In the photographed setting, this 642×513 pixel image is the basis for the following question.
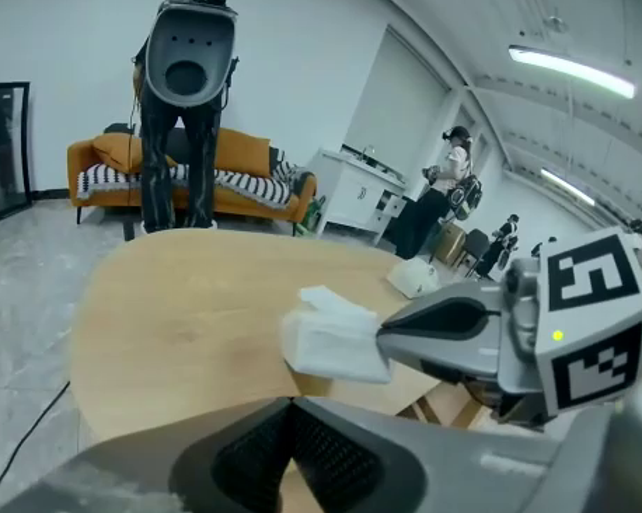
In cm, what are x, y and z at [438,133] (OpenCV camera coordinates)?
(176.9, -184.4, 289.9)

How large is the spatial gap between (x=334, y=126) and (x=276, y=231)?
127.3 cm

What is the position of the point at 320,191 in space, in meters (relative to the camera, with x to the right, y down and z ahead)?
(0.002, -0.652, 2.123)

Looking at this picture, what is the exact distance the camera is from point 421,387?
0.30 metres

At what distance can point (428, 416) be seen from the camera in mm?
295

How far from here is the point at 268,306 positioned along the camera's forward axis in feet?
1.07

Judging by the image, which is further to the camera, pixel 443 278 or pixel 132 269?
pixel 443 278

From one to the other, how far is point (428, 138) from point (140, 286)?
3.81m

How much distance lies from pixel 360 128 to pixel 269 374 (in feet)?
9.18

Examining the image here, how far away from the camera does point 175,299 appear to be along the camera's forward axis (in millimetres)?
256

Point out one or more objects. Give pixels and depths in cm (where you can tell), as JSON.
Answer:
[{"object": "pack", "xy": [335, 339]}, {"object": "orange sofa", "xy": [251, 164], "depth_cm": 163.7}]

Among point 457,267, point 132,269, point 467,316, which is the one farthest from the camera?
point 457,267

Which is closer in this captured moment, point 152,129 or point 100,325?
point 100,325

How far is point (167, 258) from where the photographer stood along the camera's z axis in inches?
12.71

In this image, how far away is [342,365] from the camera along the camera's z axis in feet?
0.58

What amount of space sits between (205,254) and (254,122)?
1.81 m

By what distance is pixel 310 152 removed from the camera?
210.1 cm

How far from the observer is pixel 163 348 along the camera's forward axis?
0.613 ft
